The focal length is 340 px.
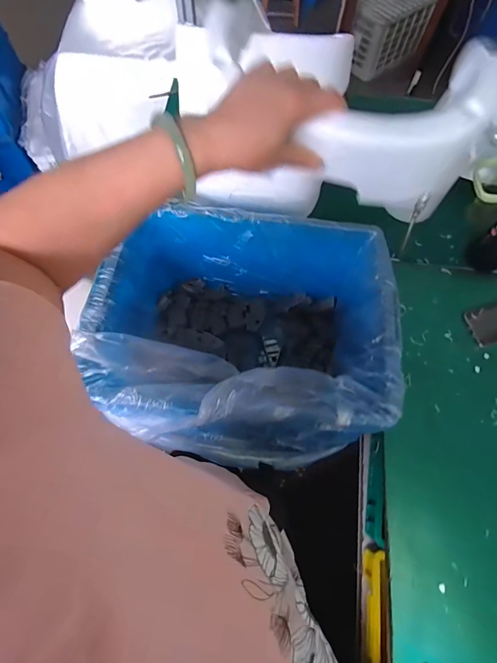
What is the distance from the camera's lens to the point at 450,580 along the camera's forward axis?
0.54 metres

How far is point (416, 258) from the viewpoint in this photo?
77.3cm

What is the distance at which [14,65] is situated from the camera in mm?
1353

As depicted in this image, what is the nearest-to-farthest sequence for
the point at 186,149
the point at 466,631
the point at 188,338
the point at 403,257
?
the point at 186,149, the point at 466,631, the point at 403,257, the point at 188,338

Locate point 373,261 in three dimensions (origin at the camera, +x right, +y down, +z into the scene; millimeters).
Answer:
(245, -137, 673)

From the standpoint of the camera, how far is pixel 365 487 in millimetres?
821

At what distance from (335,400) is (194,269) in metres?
0.57

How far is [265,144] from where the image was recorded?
312 mm

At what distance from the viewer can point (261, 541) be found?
27.4 centimetres

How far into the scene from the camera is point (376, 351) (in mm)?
600

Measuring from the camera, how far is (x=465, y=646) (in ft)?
1.65

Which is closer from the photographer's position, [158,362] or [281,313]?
[158,362]

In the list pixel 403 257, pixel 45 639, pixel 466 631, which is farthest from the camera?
pixel 403 257

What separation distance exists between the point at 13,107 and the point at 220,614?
1859 millimetres

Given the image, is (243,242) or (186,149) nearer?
(186,149)

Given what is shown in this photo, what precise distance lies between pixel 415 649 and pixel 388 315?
0.50 metres

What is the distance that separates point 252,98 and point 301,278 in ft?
2.00

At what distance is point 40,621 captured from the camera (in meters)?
0.12

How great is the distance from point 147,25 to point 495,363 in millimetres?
1194

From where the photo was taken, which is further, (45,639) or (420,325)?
(420,325)

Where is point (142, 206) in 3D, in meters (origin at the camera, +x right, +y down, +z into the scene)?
(-0.093, -0.111, 0.304)

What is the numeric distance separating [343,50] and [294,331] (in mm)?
582

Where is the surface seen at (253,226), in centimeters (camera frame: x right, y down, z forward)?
(1.0, -21.6, 70.8)
